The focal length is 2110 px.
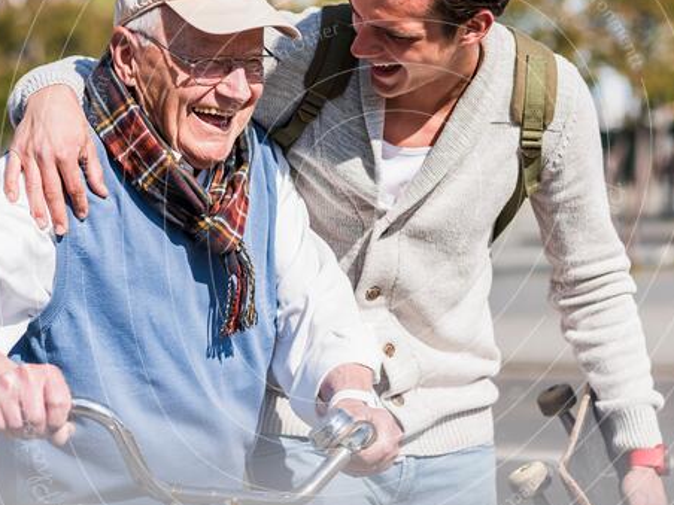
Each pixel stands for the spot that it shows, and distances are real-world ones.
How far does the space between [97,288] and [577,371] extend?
8864mm

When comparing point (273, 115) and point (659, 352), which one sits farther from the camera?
point (659, 352)

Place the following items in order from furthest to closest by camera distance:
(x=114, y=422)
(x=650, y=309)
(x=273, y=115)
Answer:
(x=650, y=309), (x=273, y=115), (x=114, y=422)

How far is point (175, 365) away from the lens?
3439mm

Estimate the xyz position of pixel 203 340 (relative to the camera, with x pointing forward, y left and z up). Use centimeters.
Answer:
(344, 22, -14)

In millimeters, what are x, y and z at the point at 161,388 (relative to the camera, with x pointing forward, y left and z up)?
(3448, 285, -221)

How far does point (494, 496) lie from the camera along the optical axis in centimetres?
393

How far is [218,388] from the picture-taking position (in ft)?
11.5

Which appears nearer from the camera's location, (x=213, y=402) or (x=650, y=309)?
(x=213, y=402)

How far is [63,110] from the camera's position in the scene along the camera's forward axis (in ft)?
11.1

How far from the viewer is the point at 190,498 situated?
311 cm

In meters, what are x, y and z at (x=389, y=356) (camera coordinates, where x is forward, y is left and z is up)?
(3.69, -0.09, -0.18)

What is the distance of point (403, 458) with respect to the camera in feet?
12.3

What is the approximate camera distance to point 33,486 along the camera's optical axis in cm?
337

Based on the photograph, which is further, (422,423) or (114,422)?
(422,423)

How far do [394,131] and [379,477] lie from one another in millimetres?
613

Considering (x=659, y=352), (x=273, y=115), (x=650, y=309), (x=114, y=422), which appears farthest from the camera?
(x=650, y=309)

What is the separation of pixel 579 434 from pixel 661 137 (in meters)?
33.0

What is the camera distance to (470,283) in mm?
3779

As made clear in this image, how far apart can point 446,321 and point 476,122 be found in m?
0.36

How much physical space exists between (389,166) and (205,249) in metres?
0.43

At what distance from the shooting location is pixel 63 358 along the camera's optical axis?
3.35 metres

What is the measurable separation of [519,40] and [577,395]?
68cm
